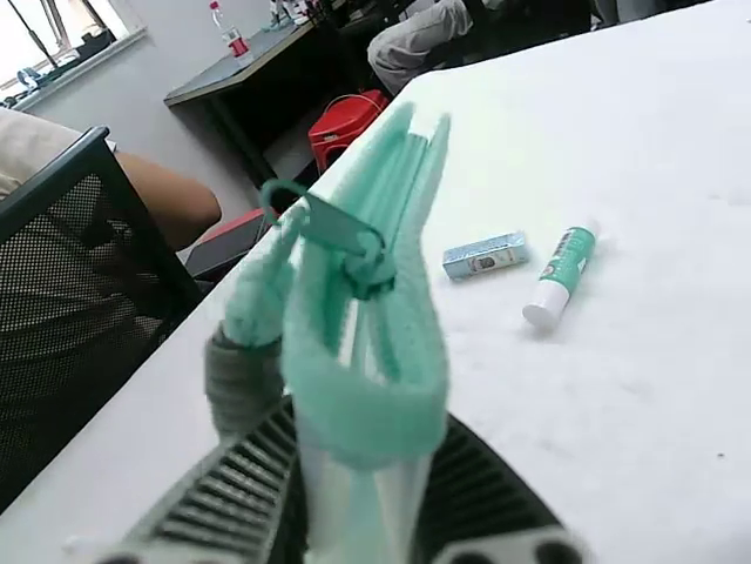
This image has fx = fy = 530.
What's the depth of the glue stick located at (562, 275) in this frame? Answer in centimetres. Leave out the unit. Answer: 29.9
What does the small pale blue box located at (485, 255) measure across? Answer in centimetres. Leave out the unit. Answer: 2.1
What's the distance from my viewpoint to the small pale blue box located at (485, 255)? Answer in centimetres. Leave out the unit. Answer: 34.4
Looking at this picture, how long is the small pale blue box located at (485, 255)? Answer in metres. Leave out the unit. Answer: 0.056
